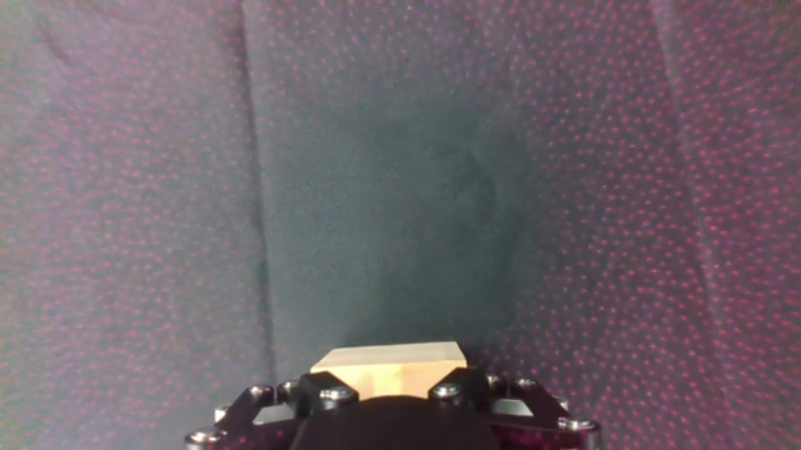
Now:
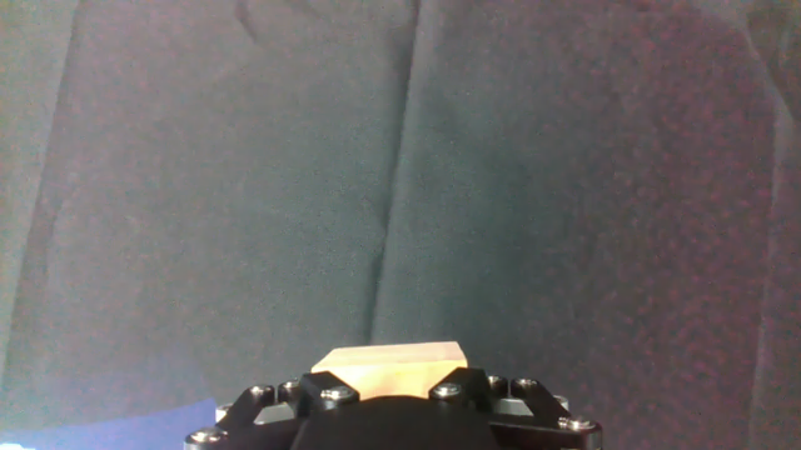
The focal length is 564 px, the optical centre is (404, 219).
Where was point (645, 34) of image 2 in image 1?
out of view
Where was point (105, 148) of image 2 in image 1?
out of view
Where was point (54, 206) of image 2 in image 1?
out of view
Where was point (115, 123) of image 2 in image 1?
out of view
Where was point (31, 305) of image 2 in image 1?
out of view
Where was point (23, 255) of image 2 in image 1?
out of view
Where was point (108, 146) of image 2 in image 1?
out of view
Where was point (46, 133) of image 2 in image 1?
out of view
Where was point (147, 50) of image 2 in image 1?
out of view
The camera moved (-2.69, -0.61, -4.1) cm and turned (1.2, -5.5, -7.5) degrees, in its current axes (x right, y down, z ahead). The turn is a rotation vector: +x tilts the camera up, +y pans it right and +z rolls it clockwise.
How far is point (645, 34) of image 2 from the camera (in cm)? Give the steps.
Match in image 1: out of view, so can't triangulate
Depth by eye ≈ 32.5 cm
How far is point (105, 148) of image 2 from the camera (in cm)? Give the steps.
Match in image 1: out of view, so can't triangulate
Depth by eye ≈ 35.2 cm
